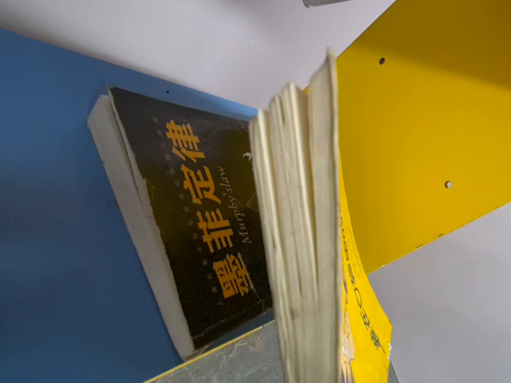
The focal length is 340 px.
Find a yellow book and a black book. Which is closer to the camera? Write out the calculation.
Yellow book: pixel (303, 242), depth ≈ 8.5 cm
Black book: pixel (193, 221), depth ≈ 21.1 cm
Depths: 8.5 < 21.1
Answer: yellow book
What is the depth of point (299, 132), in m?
0.085
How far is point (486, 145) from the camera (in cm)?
27.8
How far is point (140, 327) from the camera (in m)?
0.179
